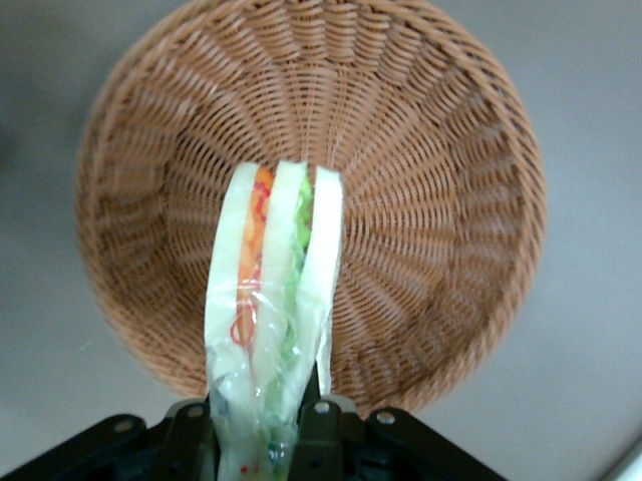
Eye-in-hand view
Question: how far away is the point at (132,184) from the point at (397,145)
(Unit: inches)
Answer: Roughly 7.1 in.

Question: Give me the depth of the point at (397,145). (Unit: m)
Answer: The camera is 0.268 m from the point at (397,145).

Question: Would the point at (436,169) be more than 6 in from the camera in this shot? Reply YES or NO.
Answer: YES

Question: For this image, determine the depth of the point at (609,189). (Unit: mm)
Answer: Maybe 293 mm.

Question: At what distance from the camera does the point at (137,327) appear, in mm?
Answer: I'd say 266 mm.

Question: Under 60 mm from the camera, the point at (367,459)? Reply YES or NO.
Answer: NO

